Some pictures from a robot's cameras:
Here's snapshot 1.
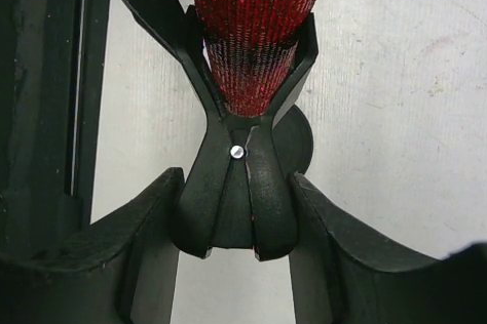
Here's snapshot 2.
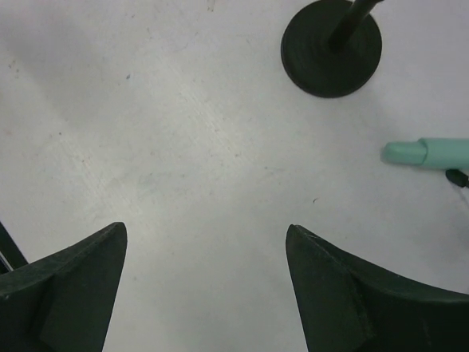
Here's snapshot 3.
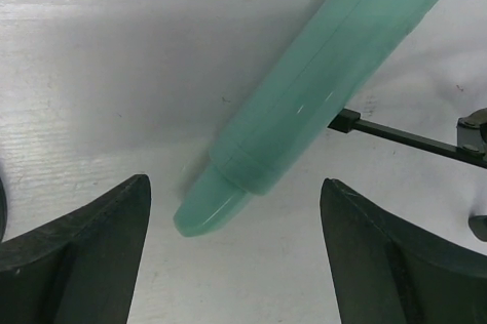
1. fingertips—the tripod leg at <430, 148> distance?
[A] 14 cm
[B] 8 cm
B
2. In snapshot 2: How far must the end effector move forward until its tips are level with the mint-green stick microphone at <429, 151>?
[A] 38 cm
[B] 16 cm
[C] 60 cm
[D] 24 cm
B
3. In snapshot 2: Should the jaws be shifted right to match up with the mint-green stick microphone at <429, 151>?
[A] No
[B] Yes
B
